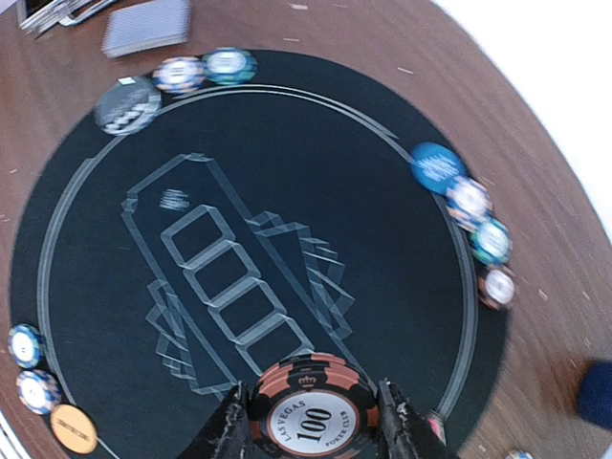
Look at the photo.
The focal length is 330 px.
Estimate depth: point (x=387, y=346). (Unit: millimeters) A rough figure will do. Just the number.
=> 249
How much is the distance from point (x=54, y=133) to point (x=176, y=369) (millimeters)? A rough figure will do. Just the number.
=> 261
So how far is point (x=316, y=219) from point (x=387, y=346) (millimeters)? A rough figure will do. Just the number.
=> 120
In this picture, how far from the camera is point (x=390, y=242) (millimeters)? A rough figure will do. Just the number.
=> 265
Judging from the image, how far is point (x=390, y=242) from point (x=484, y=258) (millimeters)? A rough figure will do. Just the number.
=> 93
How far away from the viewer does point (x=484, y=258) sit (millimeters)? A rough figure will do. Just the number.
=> 266
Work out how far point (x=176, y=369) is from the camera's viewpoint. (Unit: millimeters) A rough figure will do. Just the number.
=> 227
